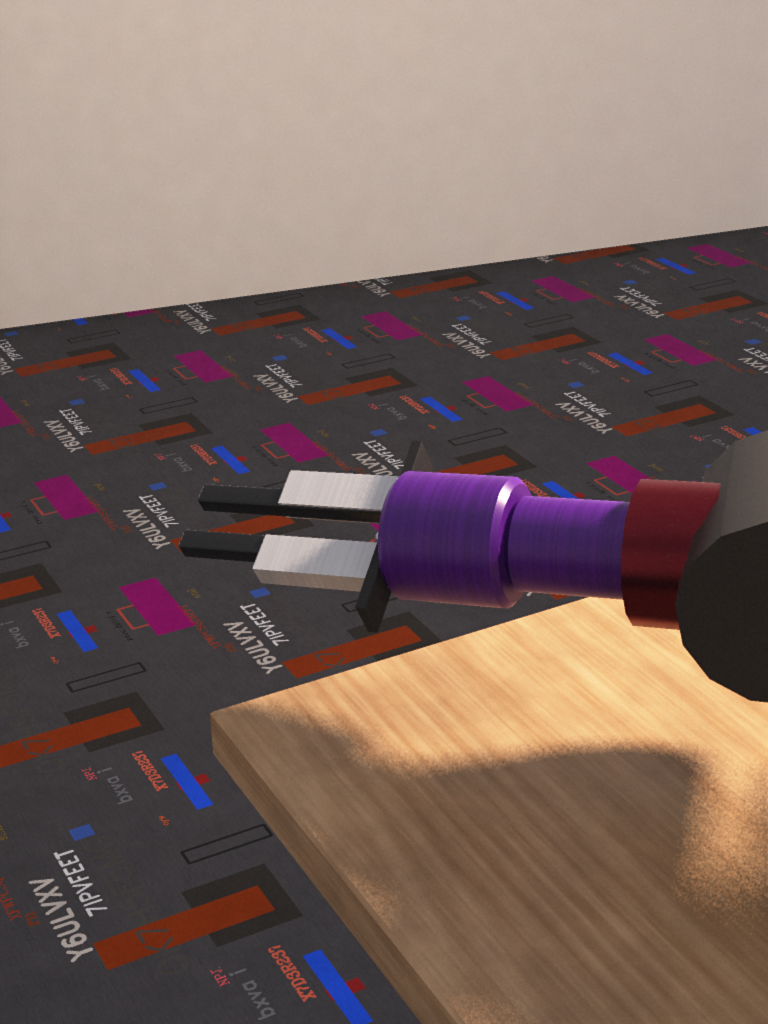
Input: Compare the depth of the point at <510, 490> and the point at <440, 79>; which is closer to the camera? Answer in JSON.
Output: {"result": "point at <510, 490>"}
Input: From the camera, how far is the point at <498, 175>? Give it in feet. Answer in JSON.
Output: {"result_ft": 12}
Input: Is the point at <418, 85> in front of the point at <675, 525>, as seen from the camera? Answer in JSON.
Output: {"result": false}
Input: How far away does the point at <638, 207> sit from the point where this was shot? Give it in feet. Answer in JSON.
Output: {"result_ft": 12}
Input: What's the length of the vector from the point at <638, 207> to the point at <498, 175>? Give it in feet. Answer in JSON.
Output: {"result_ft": 1}
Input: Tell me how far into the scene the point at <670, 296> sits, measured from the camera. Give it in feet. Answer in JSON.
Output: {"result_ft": 11}
